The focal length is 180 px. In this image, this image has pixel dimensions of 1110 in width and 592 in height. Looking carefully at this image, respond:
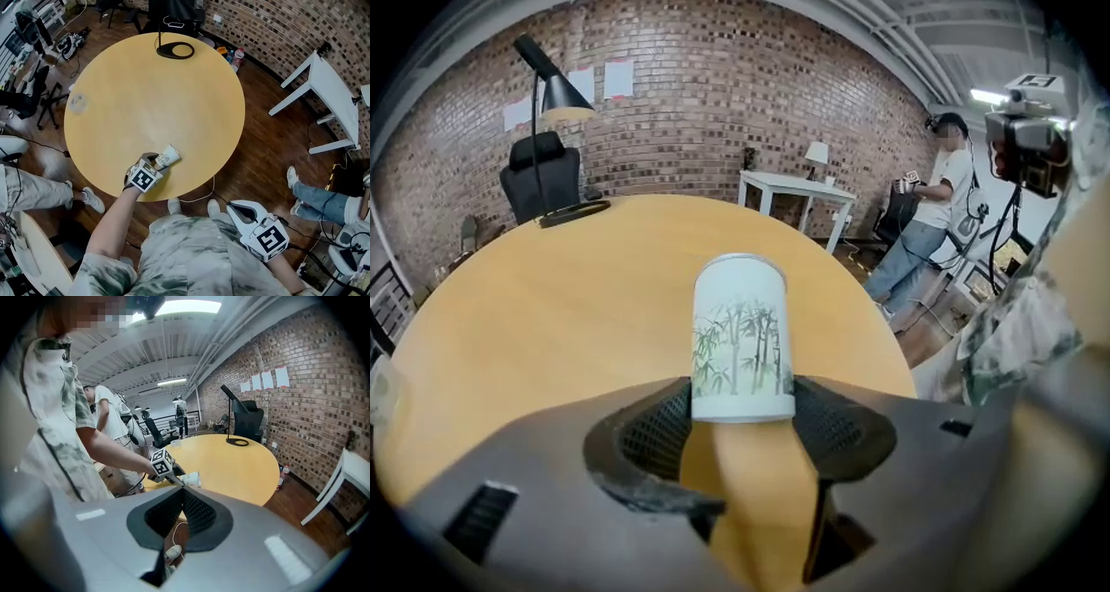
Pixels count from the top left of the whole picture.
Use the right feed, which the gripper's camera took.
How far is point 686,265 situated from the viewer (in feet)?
0.733

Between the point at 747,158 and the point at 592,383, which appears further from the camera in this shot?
the point at 747,158

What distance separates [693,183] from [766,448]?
164.8 centimetres

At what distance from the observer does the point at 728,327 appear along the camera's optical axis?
0.275 feet

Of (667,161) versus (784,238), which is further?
(667,161)

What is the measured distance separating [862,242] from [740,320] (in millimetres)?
3172

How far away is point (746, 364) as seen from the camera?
0.251 feet

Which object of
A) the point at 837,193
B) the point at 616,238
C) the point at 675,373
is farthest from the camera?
the point at 837,193

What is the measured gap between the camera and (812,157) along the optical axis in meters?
1.301

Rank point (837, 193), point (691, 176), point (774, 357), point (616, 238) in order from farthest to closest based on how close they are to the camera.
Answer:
point (691, 176), point (837, 193), point (616, 238), point (774, 357)

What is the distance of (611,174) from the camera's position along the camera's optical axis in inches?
41.14

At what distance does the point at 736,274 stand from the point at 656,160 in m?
1.565

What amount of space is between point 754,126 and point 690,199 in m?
1.289

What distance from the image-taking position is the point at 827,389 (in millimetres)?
68

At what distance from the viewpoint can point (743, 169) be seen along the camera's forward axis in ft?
4.400

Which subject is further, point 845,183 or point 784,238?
point 845,183

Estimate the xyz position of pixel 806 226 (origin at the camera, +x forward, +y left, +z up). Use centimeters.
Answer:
(197.9, -79.2, 82.2)

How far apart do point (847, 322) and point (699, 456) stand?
0.571ft

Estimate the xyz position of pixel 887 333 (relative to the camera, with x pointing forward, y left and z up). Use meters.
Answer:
(0.162, -0.159, -0.041)

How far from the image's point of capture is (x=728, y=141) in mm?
1169

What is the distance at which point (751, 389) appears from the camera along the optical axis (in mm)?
72

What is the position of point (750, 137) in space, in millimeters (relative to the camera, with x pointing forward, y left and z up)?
(1190, -86, 1296)

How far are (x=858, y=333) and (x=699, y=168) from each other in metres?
1.591
